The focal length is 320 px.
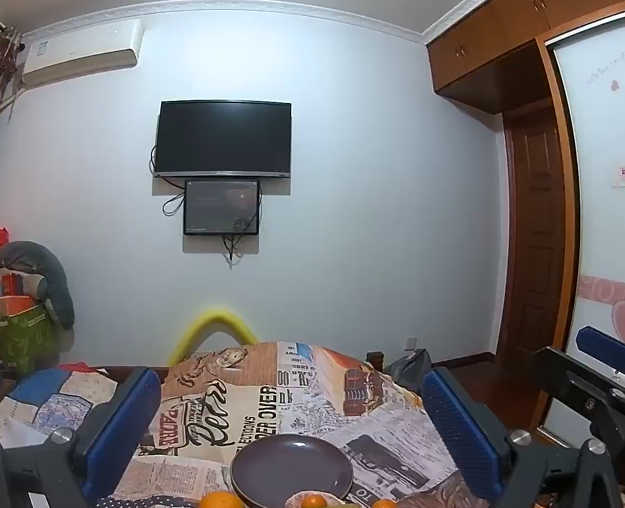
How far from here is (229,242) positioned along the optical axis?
166.1 centimetres

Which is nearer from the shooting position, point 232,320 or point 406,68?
point 232,320

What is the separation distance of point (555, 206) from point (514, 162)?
512mm

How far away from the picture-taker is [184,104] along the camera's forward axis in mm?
1475

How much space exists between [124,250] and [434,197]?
6.406 ft

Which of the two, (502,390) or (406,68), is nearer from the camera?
(502,390)

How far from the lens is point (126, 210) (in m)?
1.49

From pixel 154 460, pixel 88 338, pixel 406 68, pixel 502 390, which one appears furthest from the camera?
pixel 406 68

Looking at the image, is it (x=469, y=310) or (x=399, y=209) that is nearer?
(x=399, y=209)

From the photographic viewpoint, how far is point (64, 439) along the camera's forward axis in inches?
2.26

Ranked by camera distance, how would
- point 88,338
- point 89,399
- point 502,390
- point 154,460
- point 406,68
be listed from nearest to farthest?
1. point 154,460
2. point 89,399
3. point 88,338
4. point 502,390
5. point 406,68

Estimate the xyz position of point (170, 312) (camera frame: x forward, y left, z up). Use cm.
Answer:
(158.1, 77.9, -31.3)

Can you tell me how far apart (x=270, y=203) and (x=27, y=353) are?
5.026 feet

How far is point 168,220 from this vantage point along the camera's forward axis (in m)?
1.56

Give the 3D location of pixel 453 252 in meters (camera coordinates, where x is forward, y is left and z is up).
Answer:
(2.084, -1.000, 0.027)

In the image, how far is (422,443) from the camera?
50.8cm

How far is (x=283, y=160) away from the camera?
1644 mm

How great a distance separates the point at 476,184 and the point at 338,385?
1.99 metres

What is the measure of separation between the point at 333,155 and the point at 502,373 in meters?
2.03

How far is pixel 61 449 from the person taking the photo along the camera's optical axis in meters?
0.05

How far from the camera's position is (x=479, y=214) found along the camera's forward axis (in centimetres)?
214.1

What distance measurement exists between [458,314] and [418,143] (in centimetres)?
125.6

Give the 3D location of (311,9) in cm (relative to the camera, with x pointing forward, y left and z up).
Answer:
(167.3, -2.5, 167.1)
